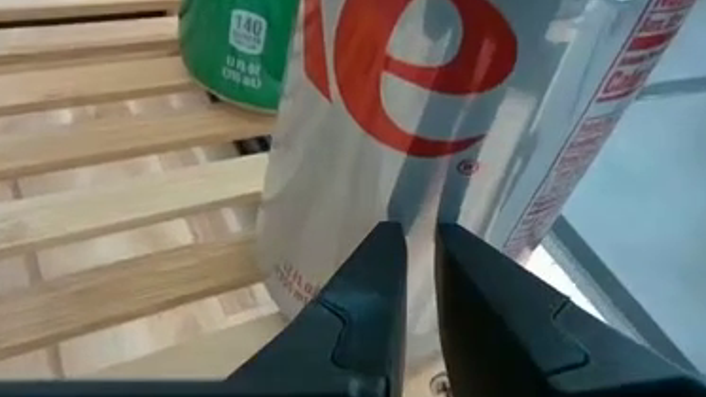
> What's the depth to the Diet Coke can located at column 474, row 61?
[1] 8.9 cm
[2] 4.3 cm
1
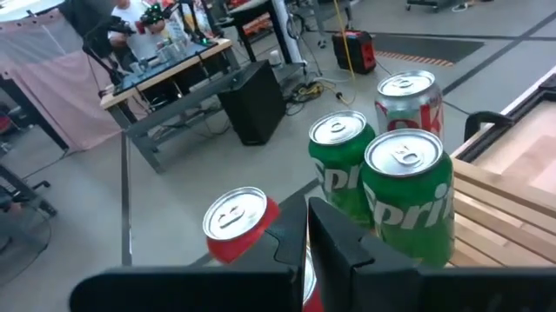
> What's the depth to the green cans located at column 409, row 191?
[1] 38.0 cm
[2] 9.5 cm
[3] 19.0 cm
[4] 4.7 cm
3
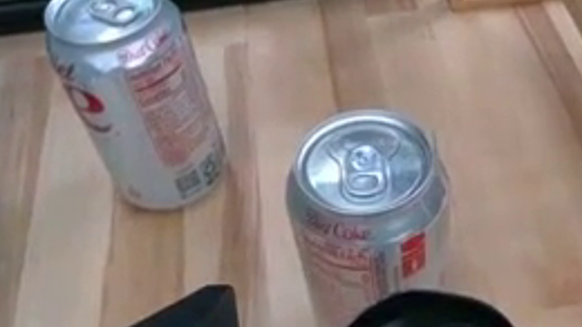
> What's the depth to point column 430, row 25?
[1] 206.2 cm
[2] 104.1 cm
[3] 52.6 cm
3
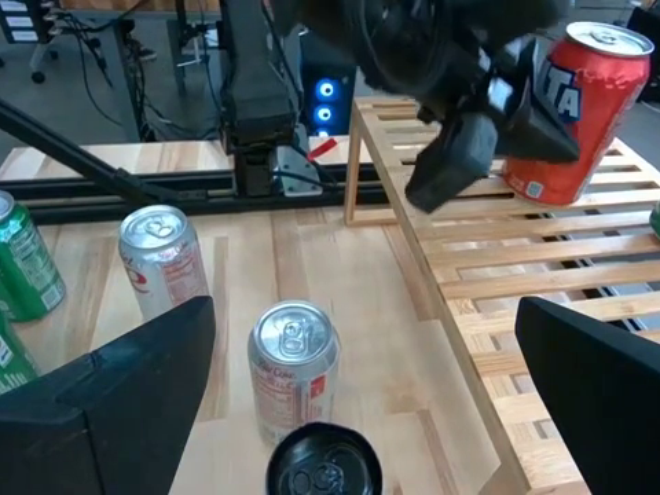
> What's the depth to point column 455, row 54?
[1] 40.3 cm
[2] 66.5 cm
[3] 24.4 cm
3
